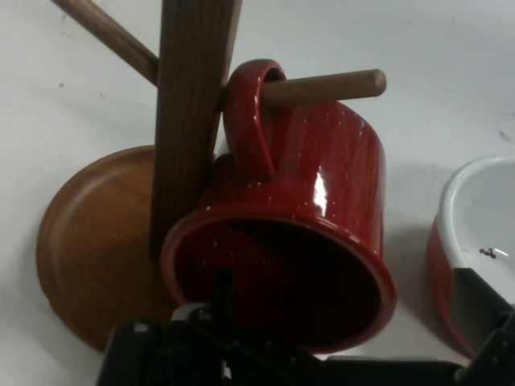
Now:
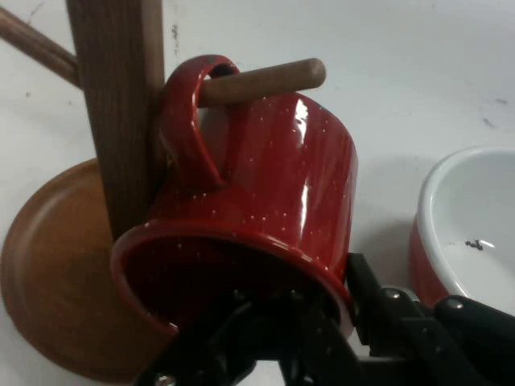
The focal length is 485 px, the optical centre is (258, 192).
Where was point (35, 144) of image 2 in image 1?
[68, 133]
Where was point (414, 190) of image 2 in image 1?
[430, 197]
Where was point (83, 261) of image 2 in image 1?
[115, 248]
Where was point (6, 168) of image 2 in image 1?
[41, 155]
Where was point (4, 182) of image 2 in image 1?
[39, 168]
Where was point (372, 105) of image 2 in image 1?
[391, 112]
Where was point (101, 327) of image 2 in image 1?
[132, 312]
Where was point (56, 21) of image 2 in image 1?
hidden
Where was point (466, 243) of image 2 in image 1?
[480, 250]
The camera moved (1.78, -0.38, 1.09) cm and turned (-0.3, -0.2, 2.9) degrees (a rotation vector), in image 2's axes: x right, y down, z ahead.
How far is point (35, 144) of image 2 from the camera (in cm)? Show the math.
Match in image 1: (68, 133)
Lens distortion: small
With the camera's turn undone = (68, 133) rotated by (0.3, 0.2, -2.9) degrees = (67, 140)
Parallax in x = 67 - 35 = 32 px
Pixels from centre = 67 - 258 = -191 px
Depth = (focal length * move right - pixels from centre * move ahead) / parallax = (485 * 1.78 - (-191) * 1.09) / 32 = (863.3 - (-208.19)) / 32 = 1071.49 / 32 = 33.5 cm
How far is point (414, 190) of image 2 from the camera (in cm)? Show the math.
Match in image 1: (430, 197)
Lens distortion: small
With the camera's turn undone = (430, 197) rotated by (0.3, 0.2, -2.9) degrees = (432, 186)
Parallax in x = 432 - 414 = 18 px
Pixels from centre = 432 - 258 = 174 px
Depth = (focal length * move right - pixels from centre * move ahead) / parallax = (485 * 1.78 - 174 * 1.09) / 18 = (863.3 - 189.66) / 18 = 673.64 / 18 = 37.4 cm
